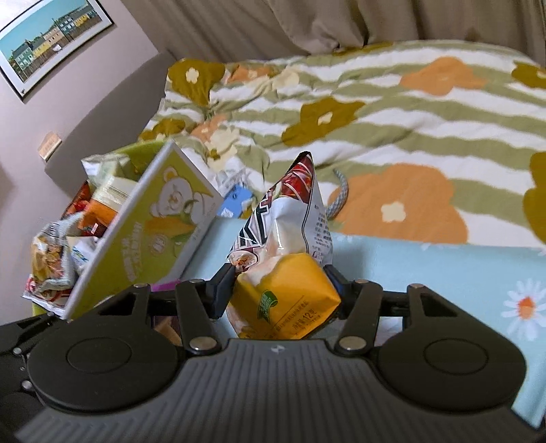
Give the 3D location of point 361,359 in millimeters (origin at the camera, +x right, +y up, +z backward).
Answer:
(21, -36, -52)

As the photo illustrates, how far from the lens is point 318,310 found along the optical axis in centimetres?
10.4

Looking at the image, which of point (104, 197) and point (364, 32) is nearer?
point (104, 197)

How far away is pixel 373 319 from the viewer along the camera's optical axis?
6.8cm

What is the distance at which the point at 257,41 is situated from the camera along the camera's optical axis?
1.154 meters

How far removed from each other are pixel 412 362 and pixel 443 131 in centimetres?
60.2

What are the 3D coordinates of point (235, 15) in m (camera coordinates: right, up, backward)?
(-0.210, 1.035, -1.027)

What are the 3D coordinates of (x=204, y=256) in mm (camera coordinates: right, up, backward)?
(-90, -56, -308)

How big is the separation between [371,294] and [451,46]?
100.5cm

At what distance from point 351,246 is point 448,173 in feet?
1.127

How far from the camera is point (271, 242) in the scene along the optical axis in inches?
5.04

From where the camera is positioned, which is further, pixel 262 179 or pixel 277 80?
pixel 277 80

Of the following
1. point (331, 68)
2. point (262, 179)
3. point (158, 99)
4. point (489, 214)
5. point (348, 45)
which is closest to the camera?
point (489, 214)

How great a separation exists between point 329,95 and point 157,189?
680mm

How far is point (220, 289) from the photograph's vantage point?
108 millimetres

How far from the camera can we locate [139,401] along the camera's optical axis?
0.114 ft

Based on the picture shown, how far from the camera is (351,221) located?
449mm

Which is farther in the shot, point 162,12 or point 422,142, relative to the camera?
point 162,12

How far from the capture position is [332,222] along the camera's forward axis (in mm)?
469

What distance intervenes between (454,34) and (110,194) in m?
1.277

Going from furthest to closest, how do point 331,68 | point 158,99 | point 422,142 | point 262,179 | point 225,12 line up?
1. point 158,99
2. point 225,12
3. point 331,68
4. point 262,179
5. point 422,142

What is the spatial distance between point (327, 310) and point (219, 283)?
50 millimetres

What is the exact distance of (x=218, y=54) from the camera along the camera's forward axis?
1.291 metres
